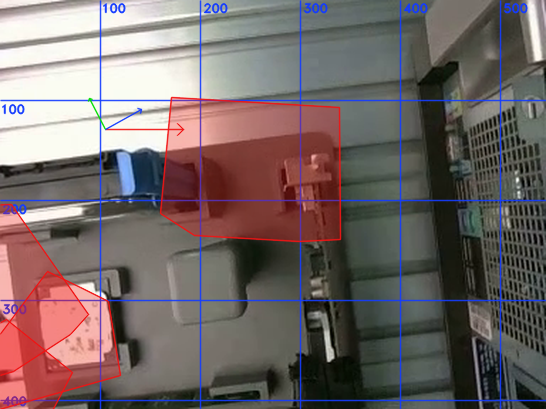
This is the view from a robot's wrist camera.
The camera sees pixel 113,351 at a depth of 14.0 inches.
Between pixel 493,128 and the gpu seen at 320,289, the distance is 4.7 inches.
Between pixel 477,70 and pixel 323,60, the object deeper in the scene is pixel 323,60.
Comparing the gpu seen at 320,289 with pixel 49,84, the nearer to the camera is the gpu seen at 320,289.
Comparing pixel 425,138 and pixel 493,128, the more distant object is pixel 425,138.
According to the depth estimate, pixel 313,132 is 14.4 inches from the camera.
